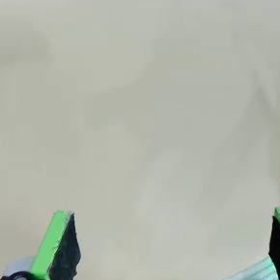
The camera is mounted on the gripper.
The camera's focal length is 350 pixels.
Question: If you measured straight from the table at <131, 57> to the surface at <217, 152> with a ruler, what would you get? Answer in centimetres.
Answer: Approx. 18.2 cm.

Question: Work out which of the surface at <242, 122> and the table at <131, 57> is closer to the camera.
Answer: The table at <131, 57>.

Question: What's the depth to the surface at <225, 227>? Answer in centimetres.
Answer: Approx. 48.1 cm.

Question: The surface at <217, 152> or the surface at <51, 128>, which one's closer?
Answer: The surface at <51, 128>.

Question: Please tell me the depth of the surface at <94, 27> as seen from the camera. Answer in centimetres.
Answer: Approx. 32.4 cm.

